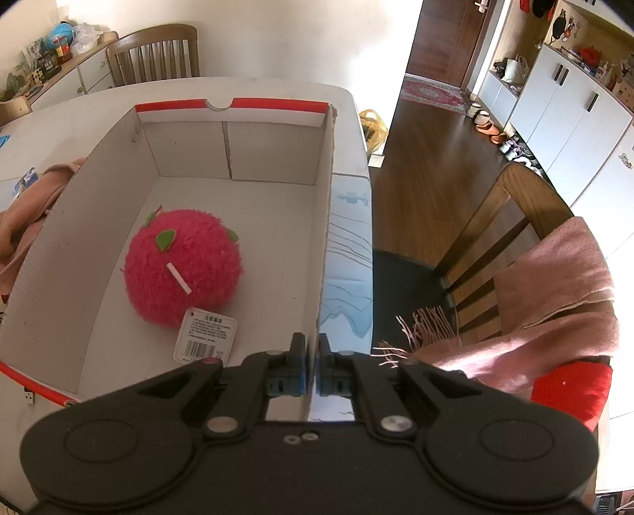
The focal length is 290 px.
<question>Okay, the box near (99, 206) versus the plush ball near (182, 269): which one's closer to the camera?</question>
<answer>plush ball</answer>
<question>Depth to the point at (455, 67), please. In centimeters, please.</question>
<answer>217.3</answer>
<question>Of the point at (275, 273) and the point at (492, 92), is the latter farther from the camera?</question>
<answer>Yes</answer>
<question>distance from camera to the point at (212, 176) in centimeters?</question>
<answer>32.3</answer>
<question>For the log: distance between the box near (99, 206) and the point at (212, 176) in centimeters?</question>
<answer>14.1</answer>
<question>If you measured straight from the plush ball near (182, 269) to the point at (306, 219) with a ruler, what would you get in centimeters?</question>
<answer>15.3</answer>
